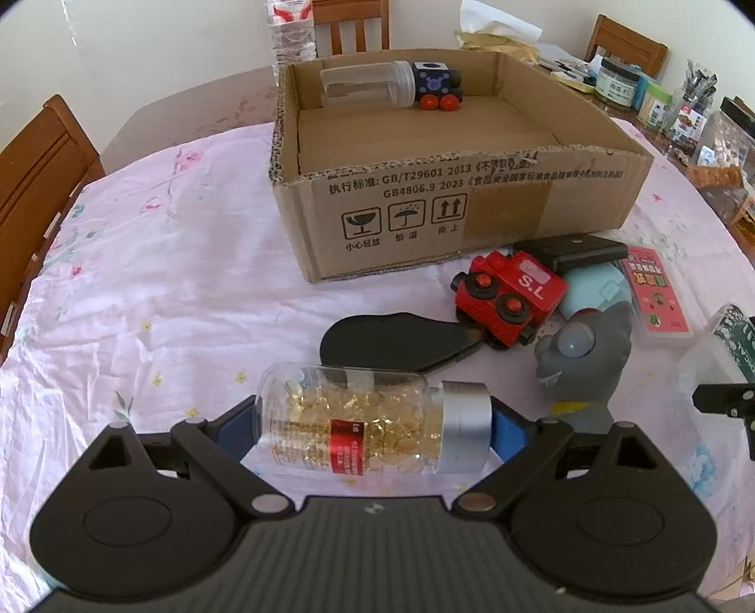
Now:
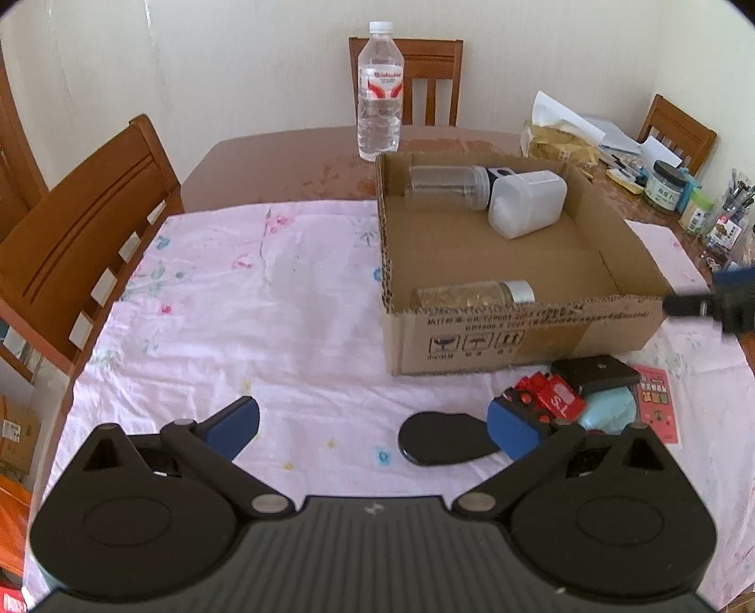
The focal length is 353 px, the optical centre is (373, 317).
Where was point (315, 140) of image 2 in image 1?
[232, 84]
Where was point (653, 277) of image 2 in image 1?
[618, 137]
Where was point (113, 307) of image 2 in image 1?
[31, 285]
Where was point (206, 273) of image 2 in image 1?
[115, 224]
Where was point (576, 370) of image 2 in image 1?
[546, 247]
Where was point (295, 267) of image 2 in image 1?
[202, 195]
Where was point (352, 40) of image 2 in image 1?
out of view
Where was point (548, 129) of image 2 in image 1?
[479, 35]
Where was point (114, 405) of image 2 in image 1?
[31, 383]
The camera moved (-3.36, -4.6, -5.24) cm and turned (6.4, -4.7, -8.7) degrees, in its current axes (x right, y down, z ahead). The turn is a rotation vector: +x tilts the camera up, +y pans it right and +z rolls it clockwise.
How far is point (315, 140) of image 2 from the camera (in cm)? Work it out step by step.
Match in image 1: (232, 84)
Lens distortion: too large to triangulate
Depth ~ 56.8 cm
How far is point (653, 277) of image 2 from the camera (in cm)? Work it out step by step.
Match in image 1: (618, 137)
Lens distortion: too large to triangulate
Depth ~ 24.3 cm
